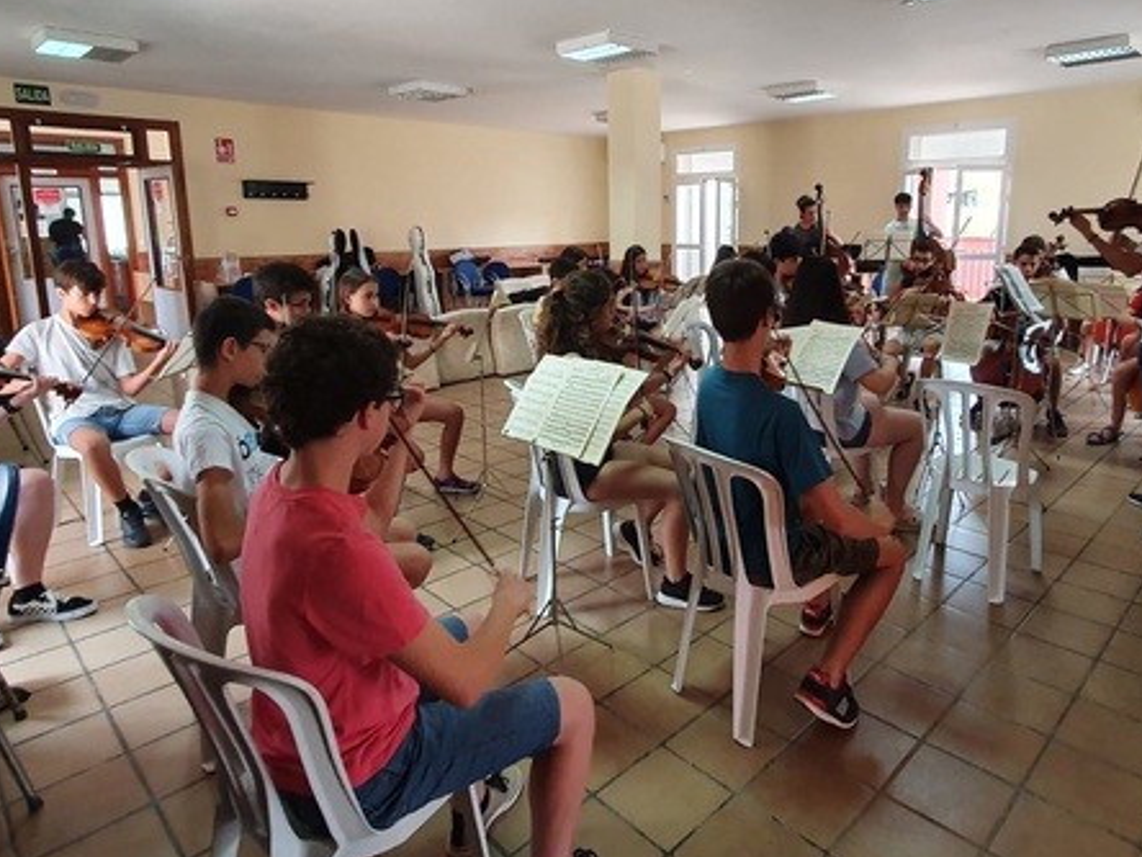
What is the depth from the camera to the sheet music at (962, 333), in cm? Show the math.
Edges: (974, 301), (959, 364)
True span across the line of sight ≈ 27.4 cm
Apparent span = √((974 - 959)² + (364 - 301)²) = 65 px
Focal length ≈ 730 px
Distance from the camera = focal length × true span / apparent span = 730 × 27.4 / 65 = 307.7 cm
